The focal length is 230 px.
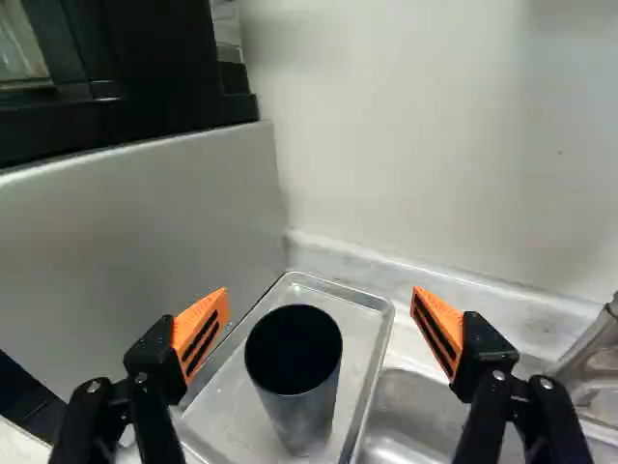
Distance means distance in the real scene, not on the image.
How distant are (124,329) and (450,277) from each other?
45.2 centimetres

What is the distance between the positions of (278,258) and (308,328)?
228mm

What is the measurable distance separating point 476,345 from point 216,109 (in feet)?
1.08

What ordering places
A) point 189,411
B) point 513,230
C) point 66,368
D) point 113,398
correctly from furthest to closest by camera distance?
point 513,230 → point 189,411 → point 66,368 → point 113,398

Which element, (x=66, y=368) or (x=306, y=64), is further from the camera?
(x=306, y=64)

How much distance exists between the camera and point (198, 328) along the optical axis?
0.443ft

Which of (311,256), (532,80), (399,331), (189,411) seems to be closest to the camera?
(532,80)

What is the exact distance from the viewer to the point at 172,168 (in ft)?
0.75

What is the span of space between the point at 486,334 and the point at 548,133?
1.018 ft

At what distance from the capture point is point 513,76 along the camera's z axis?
264 mm

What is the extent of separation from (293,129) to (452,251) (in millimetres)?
352

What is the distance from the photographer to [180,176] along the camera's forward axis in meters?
0.24

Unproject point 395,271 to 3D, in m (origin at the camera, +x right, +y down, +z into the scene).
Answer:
(0.146, 0.056, 0.434)

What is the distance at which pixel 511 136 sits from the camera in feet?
0.96

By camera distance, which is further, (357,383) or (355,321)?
(355,321)

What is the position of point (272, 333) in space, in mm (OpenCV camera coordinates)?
(-46, 96, 239)

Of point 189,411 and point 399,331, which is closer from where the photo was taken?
point 189,411

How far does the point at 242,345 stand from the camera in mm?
391

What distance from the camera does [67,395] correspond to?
185 mm

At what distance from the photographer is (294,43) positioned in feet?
1.14

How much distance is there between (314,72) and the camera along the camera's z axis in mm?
353

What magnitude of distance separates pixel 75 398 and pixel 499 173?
448 millimetres

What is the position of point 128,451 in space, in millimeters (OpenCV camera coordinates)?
(-227, 254, 268)
